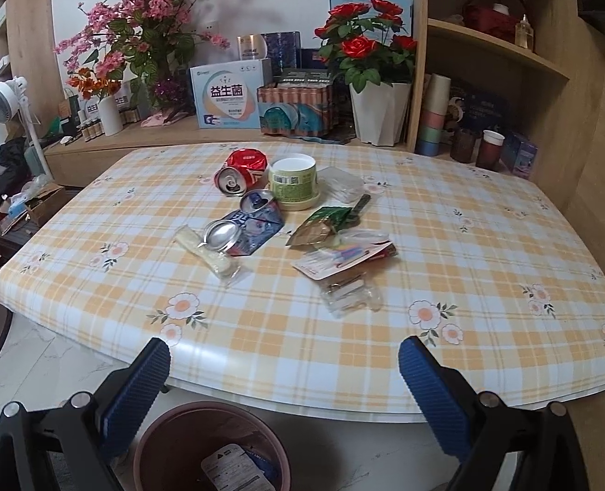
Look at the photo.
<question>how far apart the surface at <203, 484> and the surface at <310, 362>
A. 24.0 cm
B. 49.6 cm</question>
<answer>B</answer>
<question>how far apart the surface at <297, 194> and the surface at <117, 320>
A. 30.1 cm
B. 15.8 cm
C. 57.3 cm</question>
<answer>A</answer>
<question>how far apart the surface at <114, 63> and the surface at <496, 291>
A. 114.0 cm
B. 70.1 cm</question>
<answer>A</answer>
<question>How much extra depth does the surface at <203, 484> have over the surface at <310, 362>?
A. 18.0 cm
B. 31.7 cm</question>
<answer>A</answer>
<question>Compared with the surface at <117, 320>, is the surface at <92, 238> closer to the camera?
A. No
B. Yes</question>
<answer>A</answer>
